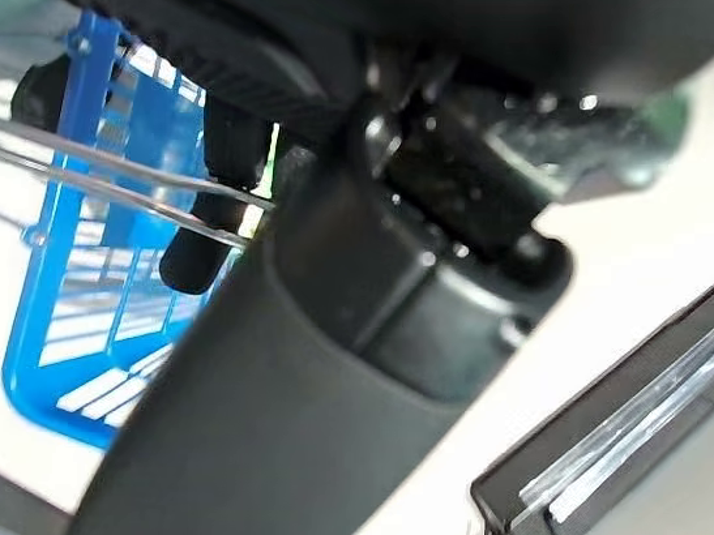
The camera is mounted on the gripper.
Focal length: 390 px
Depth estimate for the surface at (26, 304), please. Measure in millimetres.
277 millimetres
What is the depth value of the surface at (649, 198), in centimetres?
93.9 centimetres
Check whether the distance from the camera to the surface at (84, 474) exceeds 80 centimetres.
no
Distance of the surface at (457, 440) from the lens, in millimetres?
973 millimetres
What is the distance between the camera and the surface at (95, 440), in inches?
11.0 inches
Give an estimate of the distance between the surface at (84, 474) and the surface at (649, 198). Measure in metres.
1.260 metres
